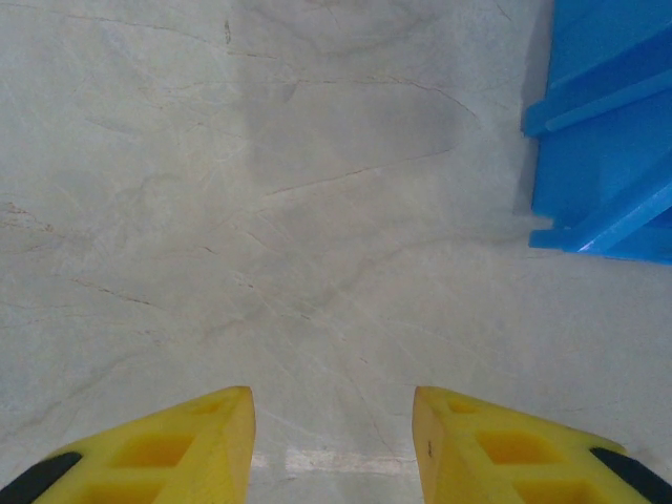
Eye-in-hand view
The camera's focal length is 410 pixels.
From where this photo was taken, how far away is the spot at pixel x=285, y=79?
206mm

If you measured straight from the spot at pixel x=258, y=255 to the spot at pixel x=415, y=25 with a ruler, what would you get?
143mm

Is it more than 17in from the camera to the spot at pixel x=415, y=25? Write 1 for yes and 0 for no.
0

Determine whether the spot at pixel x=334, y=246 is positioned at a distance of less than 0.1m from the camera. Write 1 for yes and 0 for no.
0

